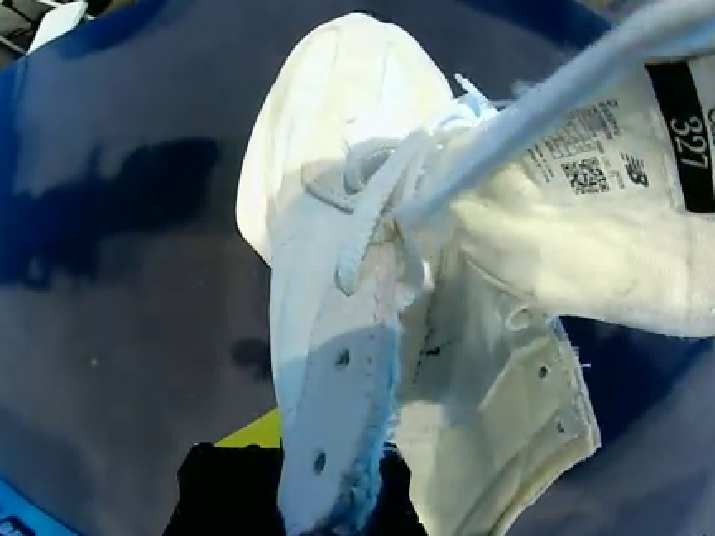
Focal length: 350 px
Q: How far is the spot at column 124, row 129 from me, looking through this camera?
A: About 24.3 cm
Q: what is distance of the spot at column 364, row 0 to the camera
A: About 24.2 cm
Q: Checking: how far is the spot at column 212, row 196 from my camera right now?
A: About 23.6 cm
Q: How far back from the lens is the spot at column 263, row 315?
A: About 22.9 cm
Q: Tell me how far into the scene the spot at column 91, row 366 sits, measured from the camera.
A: About 23.2 cm
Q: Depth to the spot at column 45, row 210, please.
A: About 24.3 cm
